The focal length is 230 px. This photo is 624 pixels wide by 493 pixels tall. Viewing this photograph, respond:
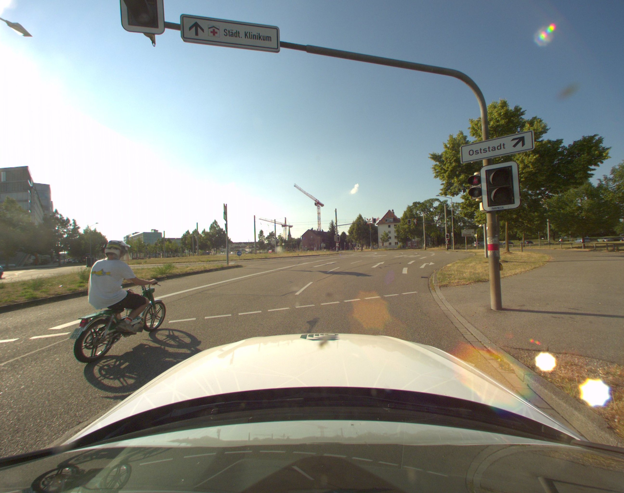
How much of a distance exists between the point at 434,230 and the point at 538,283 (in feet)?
193

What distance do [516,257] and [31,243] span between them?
74.5 meters

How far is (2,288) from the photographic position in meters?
8.98

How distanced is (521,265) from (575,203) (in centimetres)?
2316

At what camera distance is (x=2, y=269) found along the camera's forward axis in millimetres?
18158

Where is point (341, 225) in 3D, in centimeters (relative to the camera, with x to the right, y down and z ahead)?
(495, -380, 4621)

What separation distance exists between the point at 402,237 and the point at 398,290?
69.1m

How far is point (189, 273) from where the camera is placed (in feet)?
45.3

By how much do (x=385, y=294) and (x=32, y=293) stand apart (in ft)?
36.7

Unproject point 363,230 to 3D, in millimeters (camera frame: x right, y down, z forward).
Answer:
(14949, -4674, 74041)

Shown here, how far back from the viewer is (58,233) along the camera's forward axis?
51.4 meters

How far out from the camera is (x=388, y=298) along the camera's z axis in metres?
6.57

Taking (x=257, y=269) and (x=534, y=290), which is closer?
(x=534, y=290)

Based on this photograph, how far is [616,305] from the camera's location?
15.8ft

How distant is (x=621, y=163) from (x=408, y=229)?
127 ft

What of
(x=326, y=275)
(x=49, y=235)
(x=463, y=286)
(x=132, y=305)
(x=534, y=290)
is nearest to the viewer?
(x=132, y=305)

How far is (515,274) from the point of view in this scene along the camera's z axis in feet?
31.7

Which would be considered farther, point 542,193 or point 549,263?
point 542,193

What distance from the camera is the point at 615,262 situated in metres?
11.3

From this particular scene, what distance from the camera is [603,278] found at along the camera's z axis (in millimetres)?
7660

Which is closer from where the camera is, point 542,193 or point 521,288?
point 521,288

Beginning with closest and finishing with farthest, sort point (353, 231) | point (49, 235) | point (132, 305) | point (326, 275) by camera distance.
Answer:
point (132, 305), point (326, 275), point (49, 235), point (353, 231)

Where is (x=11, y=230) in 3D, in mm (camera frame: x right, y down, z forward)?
(-55004, -2524, 42186)
